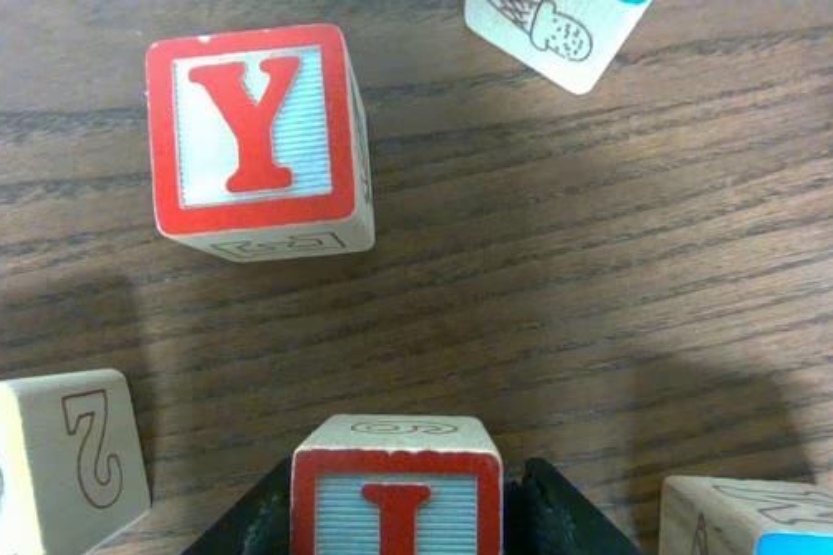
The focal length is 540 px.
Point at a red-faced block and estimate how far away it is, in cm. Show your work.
Position in the image: (398, 474)
Endpoints: (292, 505), (500, 505)
Apparent size = 500 − 292 = 208 px
Physical size ≈ 2.9 cm
Depth = focal length × physical size ÷ apparent size = 540 × 2.9 ÷ 208 = 7.5 cm
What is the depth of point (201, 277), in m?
0.108
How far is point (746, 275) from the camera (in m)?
0.105
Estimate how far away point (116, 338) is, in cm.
10.8
